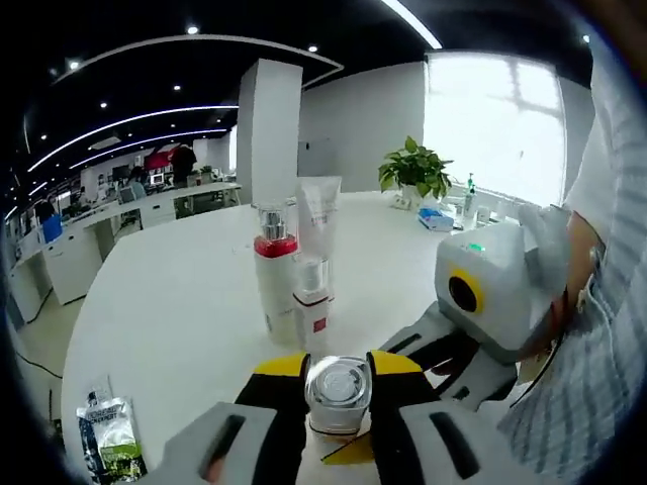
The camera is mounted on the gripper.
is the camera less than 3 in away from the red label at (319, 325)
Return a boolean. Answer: False
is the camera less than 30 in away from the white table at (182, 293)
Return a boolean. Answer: True
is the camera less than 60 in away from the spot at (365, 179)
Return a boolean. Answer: False
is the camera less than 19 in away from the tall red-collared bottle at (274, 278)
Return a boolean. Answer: True
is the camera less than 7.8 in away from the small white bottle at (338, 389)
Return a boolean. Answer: True
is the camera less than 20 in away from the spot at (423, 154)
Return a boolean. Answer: False
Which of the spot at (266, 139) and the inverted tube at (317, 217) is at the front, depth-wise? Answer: The inverted tube at (317, 217).
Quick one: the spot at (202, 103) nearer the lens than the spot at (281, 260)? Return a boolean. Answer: False
